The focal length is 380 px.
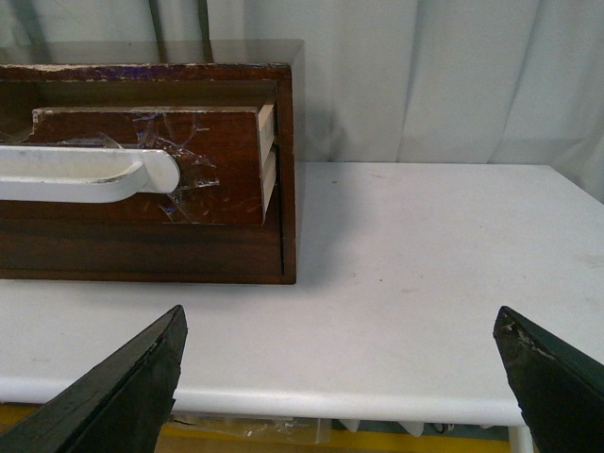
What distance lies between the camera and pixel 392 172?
64.4cm

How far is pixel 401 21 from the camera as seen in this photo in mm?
538

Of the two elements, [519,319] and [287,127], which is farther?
[287,127]

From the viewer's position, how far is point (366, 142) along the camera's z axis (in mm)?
654

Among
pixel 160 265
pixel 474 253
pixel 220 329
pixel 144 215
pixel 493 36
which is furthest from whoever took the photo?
pixel 493 36

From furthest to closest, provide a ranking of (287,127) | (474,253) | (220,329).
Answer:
1. (474,253)
2. (220,329)
3. (287,127)

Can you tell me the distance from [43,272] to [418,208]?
0.469 m

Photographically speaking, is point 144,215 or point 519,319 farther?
point 144,215

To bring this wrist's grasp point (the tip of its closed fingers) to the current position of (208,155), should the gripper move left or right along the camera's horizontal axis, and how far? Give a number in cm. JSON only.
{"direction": "left", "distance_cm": 6.8}

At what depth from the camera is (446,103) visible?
60.6 centimetres

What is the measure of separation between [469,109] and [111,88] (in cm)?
53.5

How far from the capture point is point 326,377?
29.8cm

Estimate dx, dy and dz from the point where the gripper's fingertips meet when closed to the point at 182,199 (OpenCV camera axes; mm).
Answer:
(-90, -44, 156)

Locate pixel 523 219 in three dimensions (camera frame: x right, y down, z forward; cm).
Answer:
(30.0, -1.6, 50.7)

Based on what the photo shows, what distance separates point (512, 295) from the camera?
37.7 centimetres

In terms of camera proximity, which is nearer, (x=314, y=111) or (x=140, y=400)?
(x=140, y=400)

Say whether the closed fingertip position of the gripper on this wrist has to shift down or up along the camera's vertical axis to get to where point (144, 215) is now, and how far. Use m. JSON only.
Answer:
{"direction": "up", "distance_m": 0.033}

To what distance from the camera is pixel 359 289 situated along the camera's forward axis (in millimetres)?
388

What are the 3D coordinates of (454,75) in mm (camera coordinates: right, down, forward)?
(236, -242, 579)

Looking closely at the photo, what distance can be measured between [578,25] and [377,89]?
0.959 ft

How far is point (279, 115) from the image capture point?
0.297m

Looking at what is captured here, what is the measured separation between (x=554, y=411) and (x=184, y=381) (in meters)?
0.273

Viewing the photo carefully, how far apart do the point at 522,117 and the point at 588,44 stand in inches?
4.86

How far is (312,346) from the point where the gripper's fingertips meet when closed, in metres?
0.237

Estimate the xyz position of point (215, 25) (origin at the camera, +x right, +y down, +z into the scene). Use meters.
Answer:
(-0.127, -0.300, 0.543)

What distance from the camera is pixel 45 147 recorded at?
239 millimetres

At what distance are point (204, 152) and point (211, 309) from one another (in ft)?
0.590
